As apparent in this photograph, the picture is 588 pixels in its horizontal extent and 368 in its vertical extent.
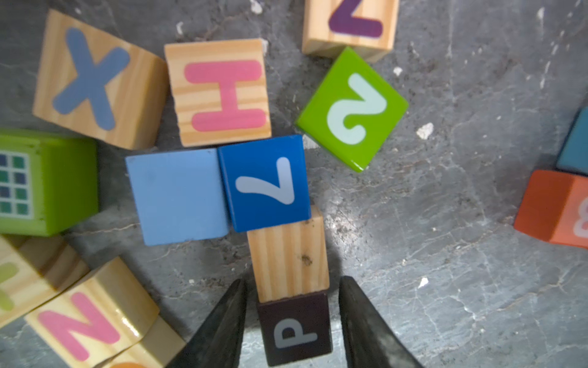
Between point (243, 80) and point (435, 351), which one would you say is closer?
point (243, 80)

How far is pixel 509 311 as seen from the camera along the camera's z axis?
0.12 metres

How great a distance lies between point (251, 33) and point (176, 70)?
3.1cm

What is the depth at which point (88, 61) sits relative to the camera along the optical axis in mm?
61

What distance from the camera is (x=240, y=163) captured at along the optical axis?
0.07 meters

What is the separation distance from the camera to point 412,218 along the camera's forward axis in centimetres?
9.8

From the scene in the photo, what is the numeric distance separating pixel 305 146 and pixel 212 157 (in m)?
0.04

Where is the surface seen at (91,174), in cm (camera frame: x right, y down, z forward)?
(-7.5, 0.0, 7.6)

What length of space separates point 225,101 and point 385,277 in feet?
0.34

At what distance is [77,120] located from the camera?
0.06 metres

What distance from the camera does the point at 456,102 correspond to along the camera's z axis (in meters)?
0.09

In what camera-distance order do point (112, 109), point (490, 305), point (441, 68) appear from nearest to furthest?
1. point (112, 109)
2. point (441, 68)
3. point (490, 305)

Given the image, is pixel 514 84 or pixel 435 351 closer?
pixel 514 84

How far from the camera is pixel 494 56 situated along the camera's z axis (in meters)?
0.09

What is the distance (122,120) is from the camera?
6.5cm

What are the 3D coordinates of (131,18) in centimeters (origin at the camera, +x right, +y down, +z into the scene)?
(-5.7, -5.2, 7.2)

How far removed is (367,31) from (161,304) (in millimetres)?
132
